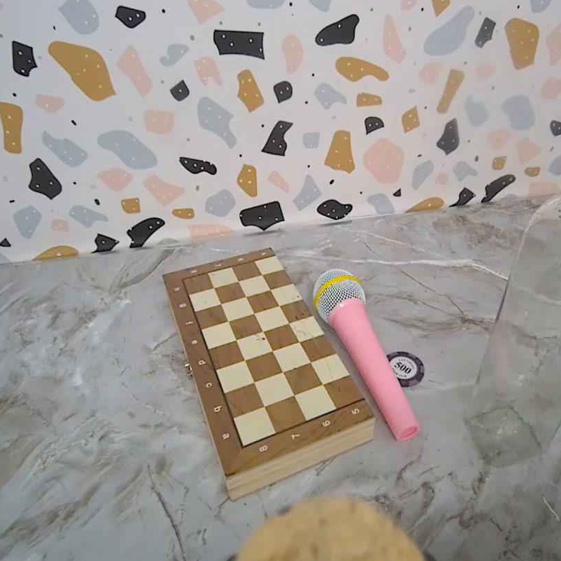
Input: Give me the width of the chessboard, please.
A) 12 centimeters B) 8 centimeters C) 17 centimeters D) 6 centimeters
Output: A
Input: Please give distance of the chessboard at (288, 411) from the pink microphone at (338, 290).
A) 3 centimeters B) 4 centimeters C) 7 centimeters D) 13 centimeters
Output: D
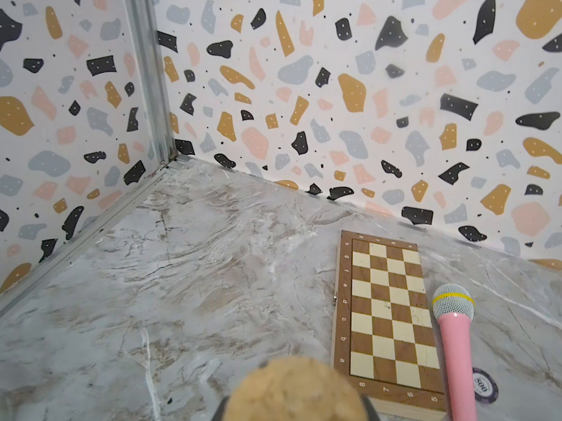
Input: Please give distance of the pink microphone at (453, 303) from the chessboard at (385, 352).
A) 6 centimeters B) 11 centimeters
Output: B
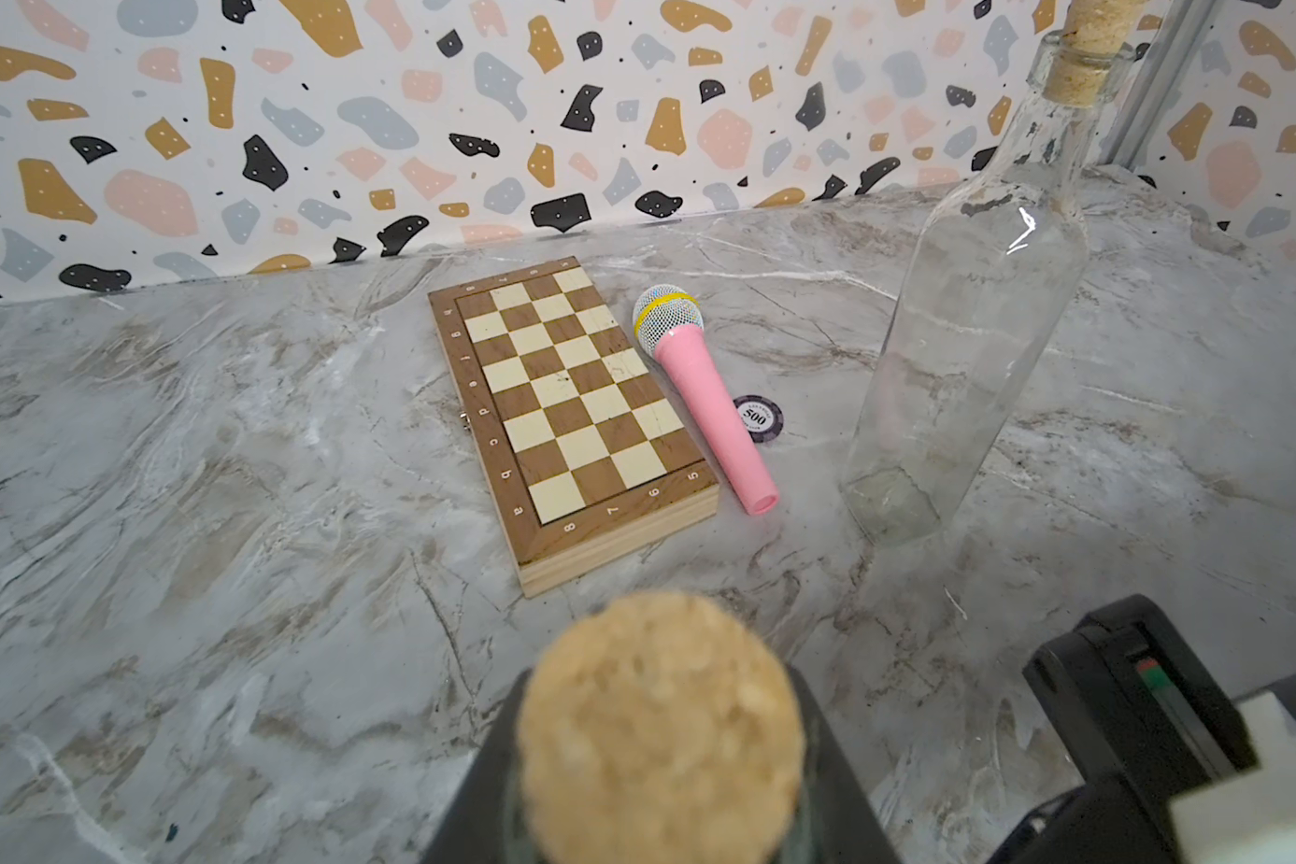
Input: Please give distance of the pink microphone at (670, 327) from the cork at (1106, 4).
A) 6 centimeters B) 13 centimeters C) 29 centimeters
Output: C
